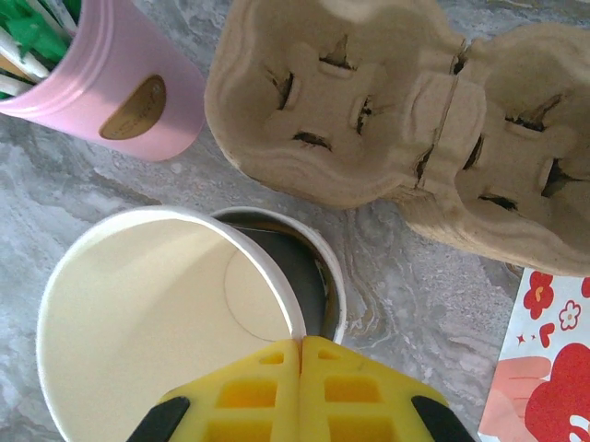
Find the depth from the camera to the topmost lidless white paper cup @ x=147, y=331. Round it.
Looks like 0.14 metres.
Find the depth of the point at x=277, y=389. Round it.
Looks like 0.07 metres.
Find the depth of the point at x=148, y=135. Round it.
Looks like 0.28 metres.
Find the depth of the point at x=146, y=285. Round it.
Looks like 0.14 metres.
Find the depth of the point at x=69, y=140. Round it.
Looks like 0.35 metres.
